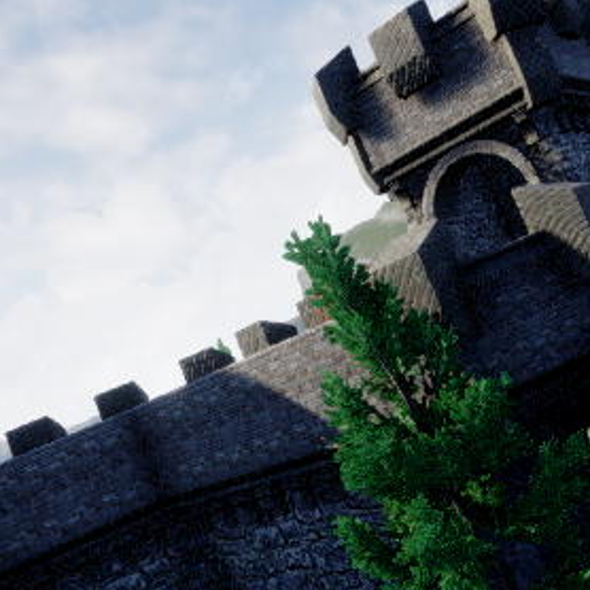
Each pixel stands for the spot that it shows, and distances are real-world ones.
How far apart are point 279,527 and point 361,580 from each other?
2568 mm

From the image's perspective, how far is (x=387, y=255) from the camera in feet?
43.2

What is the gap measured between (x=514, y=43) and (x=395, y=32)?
3069 mm

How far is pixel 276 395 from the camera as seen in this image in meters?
16.2

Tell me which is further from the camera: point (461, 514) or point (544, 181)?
point (544, 181)

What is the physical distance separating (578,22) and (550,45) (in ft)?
7.05

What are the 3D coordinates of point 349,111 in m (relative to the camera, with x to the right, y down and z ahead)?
(1.59, -5.04, 18.04)

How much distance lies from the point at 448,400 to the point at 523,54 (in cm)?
1000

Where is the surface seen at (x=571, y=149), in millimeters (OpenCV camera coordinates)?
(6800, -3563, 15394)

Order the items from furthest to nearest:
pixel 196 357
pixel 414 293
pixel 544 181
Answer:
pixel 196 357 > pixel 544 181 > pixel 414 293

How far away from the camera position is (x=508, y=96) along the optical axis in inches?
596

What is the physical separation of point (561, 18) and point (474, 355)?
953cm

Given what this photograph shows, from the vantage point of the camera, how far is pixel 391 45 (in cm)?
1640

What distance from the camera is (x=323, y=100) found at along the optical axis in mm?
18192

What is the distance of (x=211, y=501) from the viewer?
739 inches

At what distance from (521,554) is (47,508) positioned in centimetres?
1284

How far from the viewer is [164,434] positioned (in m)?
19.3

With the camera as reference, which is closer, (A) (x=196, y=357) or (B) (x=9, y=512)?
(B) (x=9, y=512)

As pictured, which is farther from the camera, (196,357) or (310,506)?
(196,357)

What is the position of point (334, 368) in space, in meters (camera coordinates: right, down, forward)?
(0.99, 1.51, 14.88)

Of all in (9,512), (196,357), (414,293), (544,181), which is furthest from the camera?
(196,357)

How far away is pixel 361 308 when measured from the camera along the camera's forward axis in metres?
8.74

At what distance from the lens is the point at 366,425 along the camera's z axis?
310 inches
